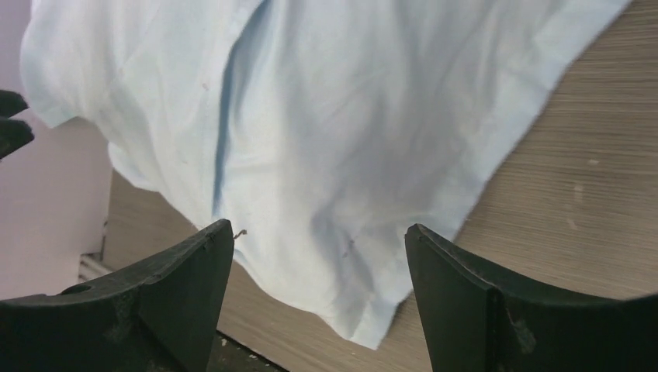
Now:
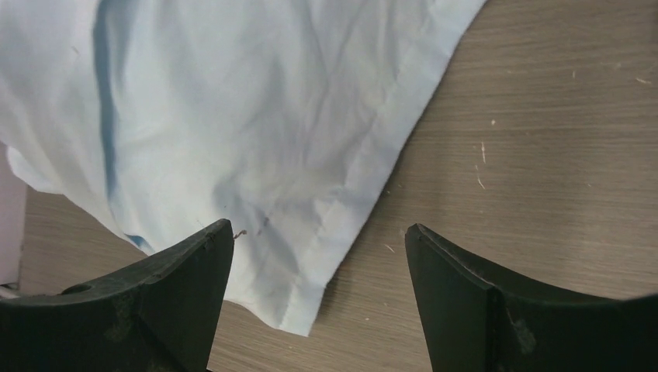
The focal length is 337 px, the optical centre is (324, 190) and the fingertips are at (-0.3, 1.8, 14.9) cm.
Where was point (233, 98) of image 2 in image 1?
[339, 133]
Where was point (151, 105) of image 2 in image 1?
[263, 136]
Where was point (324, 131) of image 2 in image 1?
[416, 161]
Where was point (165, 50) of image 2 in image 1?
[282, 87]
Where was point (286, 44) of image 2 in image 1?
[392, 80]
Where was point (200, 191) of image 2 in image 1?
[300, 215]
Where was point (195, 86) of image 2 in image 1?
[305, 121]
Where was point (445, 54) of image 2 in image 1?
[546, 87]
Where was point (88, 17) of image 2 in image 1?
[220, 58]
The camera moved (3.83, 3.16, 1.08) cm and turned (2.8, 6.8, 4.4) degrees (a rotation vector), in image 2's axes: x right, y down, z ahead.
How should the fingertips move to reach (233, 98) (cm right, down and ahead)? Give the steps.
In image 1: (339, 133)
Lens distortion: small
Without the rotation = (339, 133) rotated by (-2.8, -6.8, -4.4) degrees = (295, 150)
Shift in x = 295 − 233 = 62 px
Pixels from centre = 295 − 324 = -29 px
Depth = (focal length × move right − pixels from centre × move ahead) / shift = (337 × 3.83 − (-29) × 1.08) / 62 = (1290.71 − (-31.32)) / 62 = 1322.03 / 62 = 21.3 cm
Right of the camera = (x − centre x) × depth / focal length = (233 − 324) × 21.3 / 337 = -5.8 cm
Down from the camera = (y − centre y) × depth / focal length = (98 − 190) × 21.3 / 337 = -5.8 cm
Offset = (right, down, depth) − fingertips = (-5.8, -5.8, 21.3) − (-0.3, 1.8, 14.9) = (-5.5, -7.6, 6.4) cm
Is that point where the fingertips would close? no
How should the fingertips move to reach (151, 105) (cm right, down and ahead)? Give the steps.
In image 1: (263, 136)
Lens distortion: small
Without the rotation = (263, 136) rotated by (-2.8, -6.8, -4.4) degrees = (218, 158)
Shift in x = 218 − 151 = 67 px
Pixels from centre = 218 − 324 = -106 px
Depth = (focal length × move right − pixels from centre × move ahead) / shift = (337 × 3.83 − (-106) × 1.08) / 67 = (1290.71 − (-114.48)) / 67 = 1405.19 / 67 = 21.0 cm
Right of the camera ≈ -11.0 cm
Down from the camera ≈ -5.3 cm
Offset = (right, down, depth) − fingertips = (-11.0, -5.3, 21.0) − (-0.3, 1.8, 14.9) = (-10.7, -7.1, 6.1) cm
Is that point where the fingertips would close? no
